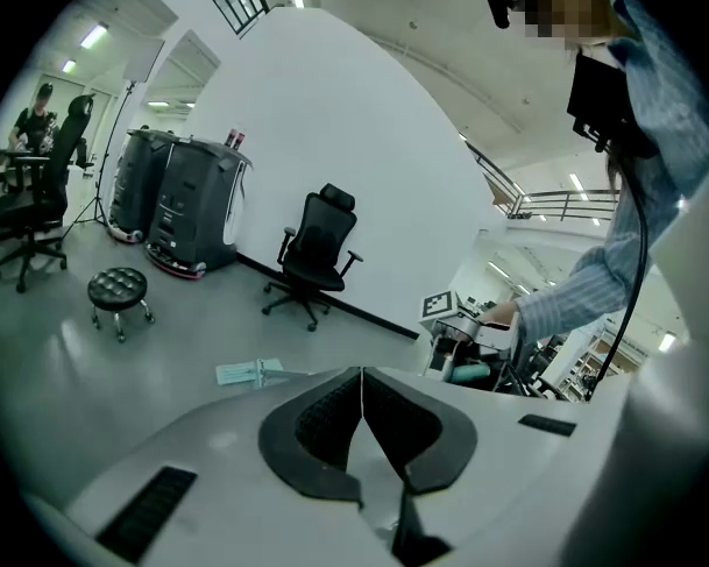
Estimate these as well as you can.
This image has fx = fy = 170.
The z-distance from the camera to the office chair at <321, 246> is 167cm.
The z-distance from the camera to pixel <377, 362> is 145cm.
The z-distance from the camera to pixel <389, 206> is 173cm.
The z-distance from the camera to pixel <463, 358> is 23cm.
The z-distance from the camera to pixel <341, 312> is 200cm.
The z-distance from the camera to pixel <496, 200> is 332cm.
